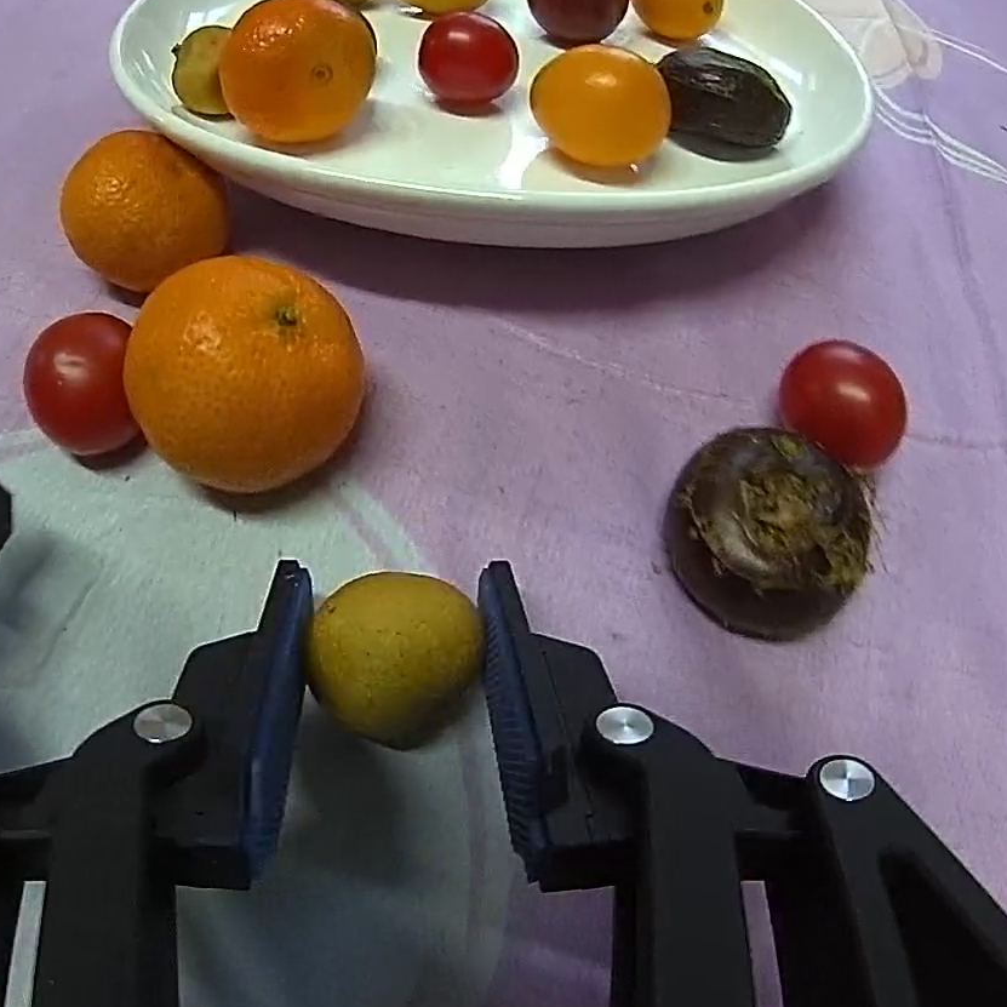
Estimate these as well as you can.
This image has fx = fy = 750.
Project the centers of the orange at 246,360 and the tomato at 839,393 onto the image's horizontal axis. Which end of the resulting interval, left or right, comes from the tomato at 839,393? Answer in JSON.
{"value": "right"}
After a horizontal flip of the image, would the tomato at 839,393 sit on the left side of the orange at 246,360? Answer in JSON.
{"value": "yes"}
